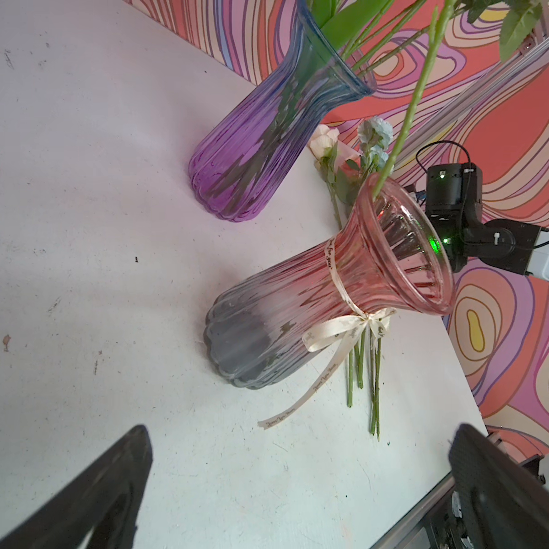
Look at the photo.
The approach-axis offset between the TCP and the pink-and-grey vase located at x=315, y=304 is thirteen centimetres.
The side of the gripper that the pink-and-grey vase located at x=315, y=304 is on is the right.
